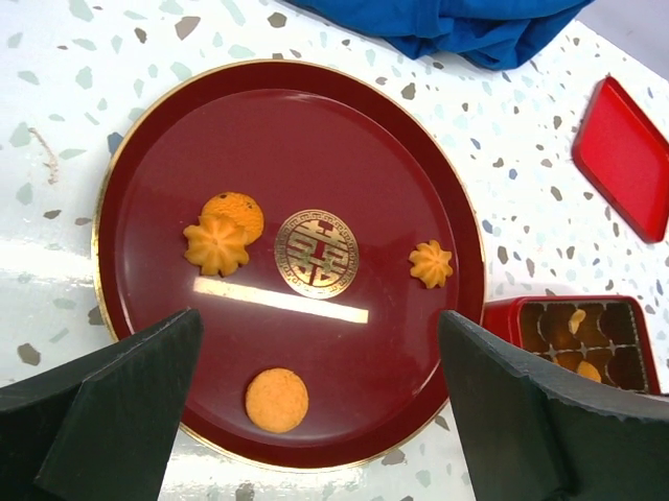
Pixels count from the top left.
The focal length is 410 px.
Can you tell if pixel column 603, row 405 is closer to the camera than pixel column 345, row 454? -> Yep.
Say the depth of pixel column 535, row 402. Round it. Don't use digits. -> Eight centimetres.
Measure how far pixel column 259, row 52 and pixel column 603, row 405 are from each other. Round it. Don't use digits. -> Thirty-five centimetres.
From this vantage point, how far off is pixel column 610, row 299? Round it. Don't use digits. -> Thirty-nine centimetres.
